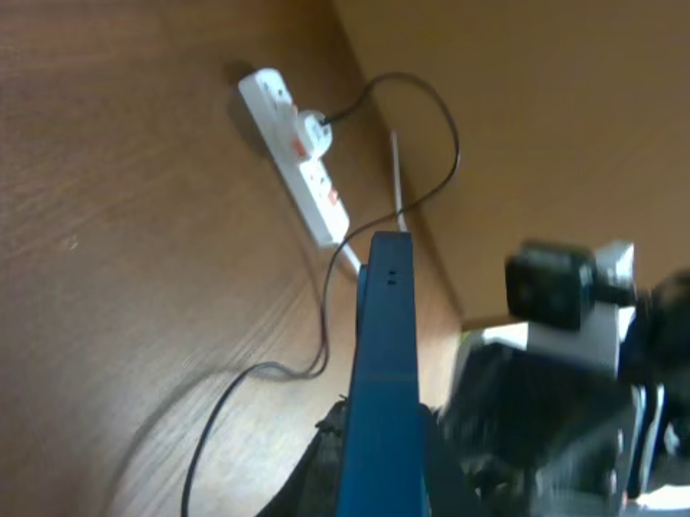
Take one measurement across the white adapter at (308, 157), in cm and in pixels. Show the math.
Actual size ≈ 20.6 cm
Endpoints: (264, 68), (345, 232)
Size in pixels = √((345 − 264)² + (232 − 68)²) = 183 px
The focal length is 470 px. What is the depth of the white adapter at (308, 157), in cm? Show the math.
Depth = focal length × actual size ÷ size in pixels = 470 × 20.6 ÷ 183 = 52.9 cm
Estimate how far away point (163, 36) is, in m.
0.420
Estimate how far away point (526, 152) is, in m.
0.845
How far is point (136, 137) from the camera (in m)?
0.363
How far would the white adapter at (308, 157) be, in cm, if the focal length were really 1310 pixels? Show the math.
Depth = focal length × actual size ÷ size in pixels = 1310 × 20.6 ÷ 183 = 147.5 cm
